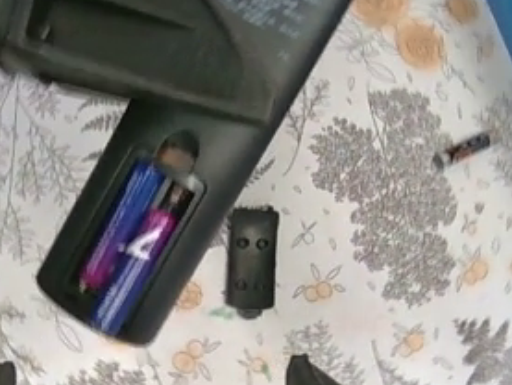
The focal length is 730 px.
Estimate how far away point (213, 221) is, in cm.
23.6
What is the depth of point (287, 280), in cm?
41.9
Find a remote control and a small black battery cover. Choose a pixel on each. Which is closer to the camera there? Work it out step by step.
Remote control: pixel (250, 36), depth ≈ 22.7 cm
Small black battery cover: pixel (252, 258), depth ≈ 41.6 cm
Depths: 22.7 < 41.6
Answer: remote control
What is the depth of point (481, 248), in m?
0.431
